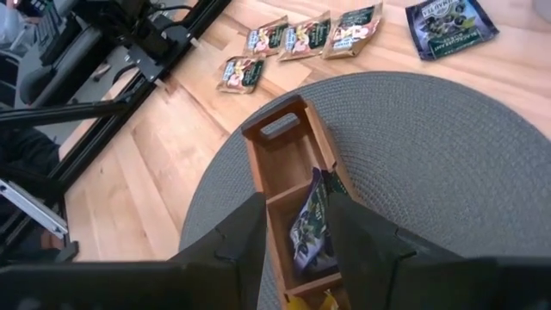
**Question:** Looking at this photo, is the wooden tray located at column 288, row 147 farther from the camera than point column 69, row 216? True or false?
**Answer:** False.

**Question:** I'm trying to tell which is farther from the camera, point column 131, row 84 or point column 490, row 151.
**Answer:** Point column 131, row 84.

**Question:** Is distance camera to point column 473, row 120 smaller than 50 cm? True or false?
**Answer:** True.

**Question:** Camera distance of point column 345, row 257? Measure in centimetres. Roughly is fine.
**Answer:** 9 cm.

**Question:** Give me the range from the camera to point column 201, row 241. Measure in centimetres. Roughly is fine.
**Answer:** 7 cm.

**Question:** How far from the camera would you say point column 352, row 51 is? Measure in centimetres. Roughly is fine.
**Answer:** 33 cm.

